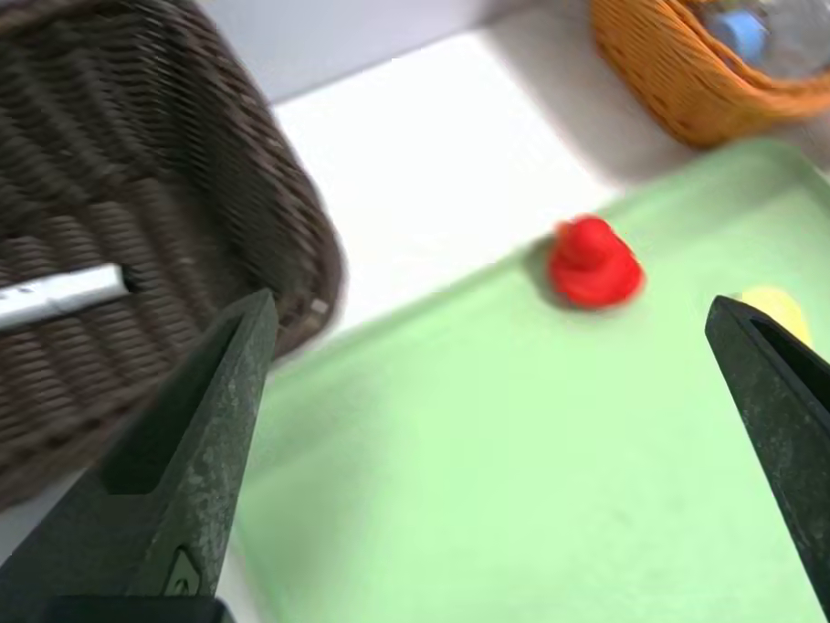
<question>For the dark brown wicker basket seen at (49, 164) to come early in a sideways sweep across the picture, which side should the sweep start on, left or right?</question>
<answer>left</answer>
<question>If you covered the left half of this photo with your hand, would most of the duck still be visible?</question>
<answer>yes</answer>
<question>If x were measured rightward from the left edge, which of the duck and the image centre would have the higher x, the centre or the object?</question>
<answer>the object</answer>
